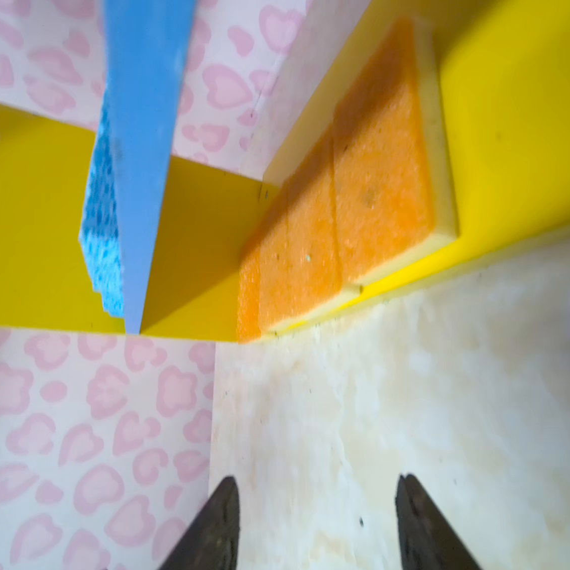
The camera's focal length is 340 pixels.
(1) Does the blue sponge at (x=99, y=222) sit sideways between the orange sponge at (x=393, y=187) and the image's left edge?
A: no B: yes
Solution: B
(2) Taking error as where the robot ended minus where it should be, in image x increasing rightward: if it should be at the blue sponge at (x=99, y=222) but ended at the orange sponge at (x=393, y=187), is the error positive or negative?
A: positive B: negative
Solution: A
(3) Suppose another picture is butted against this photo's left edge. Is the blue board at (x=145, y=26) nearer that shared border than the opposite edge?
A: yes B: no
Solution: A
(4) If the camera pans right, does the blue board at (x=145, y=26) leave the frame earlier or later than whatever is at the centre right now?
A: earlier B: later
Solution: A
